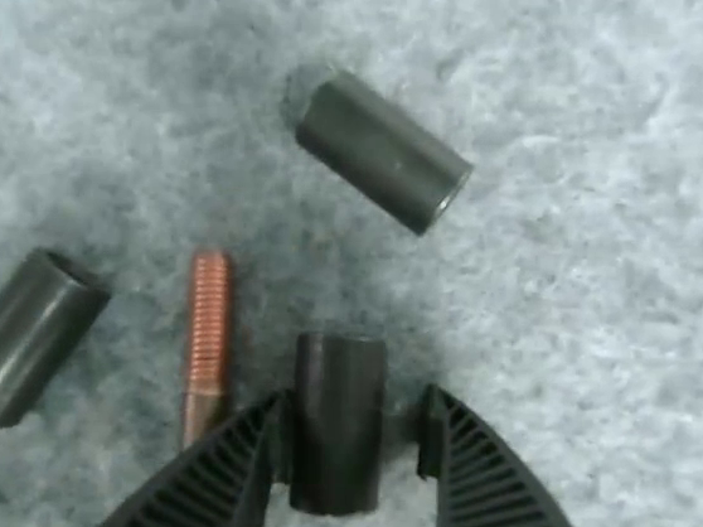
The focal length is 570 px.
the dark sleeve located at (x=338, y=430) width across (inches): 0.7
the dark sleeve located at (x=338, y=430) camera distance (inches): 4.3
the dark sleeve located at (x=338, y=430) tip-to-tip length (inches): 1.3
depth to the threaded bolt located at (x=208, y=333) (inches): 4.6
